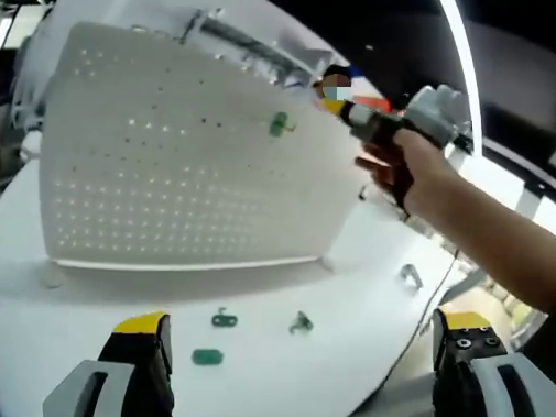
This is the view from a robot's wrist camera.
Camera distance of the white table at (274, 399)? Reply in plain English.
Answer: Roughly 24.8 centimetres from the viewpoint.
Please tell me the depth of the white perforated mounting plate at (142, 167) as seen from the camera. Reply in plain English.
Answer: I'd say 29.7 centimetres.
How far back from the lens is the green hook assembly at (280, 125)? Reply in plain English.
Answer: Around 38.9 centimetres.
